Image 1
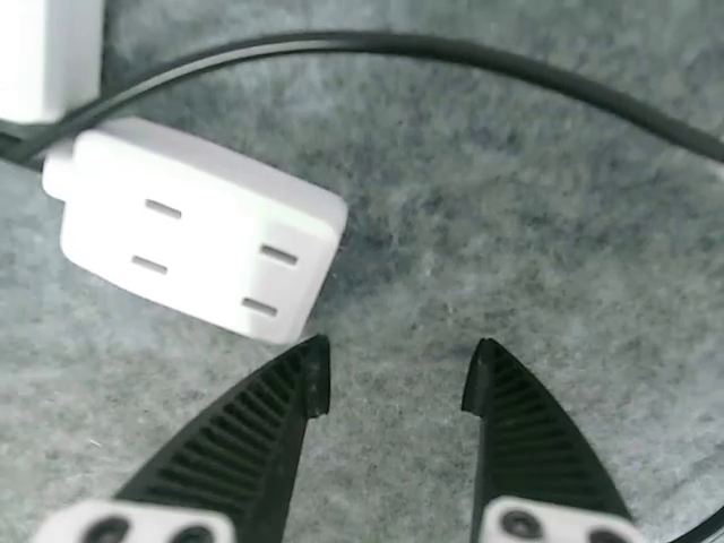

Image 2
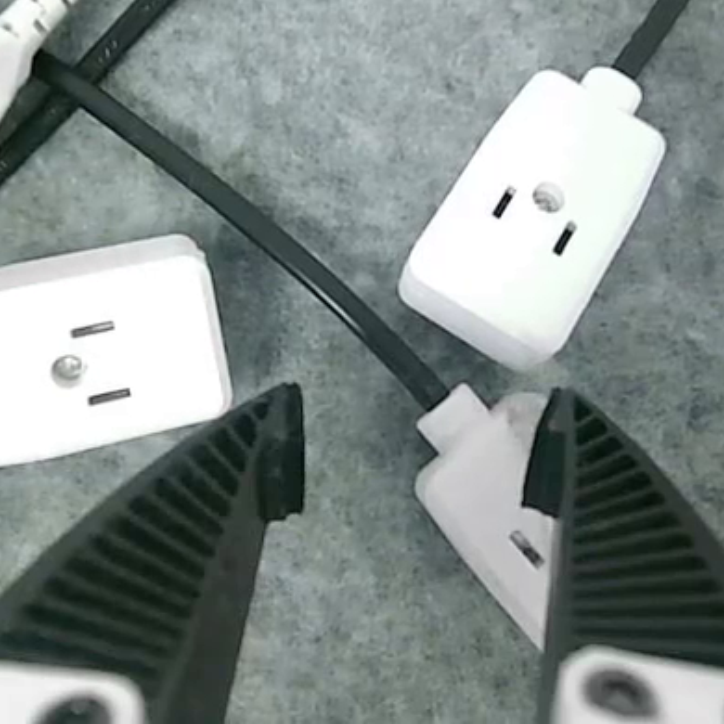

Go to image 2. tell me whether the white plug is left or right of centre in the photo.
Right.

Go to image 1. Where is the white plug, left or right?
Left.

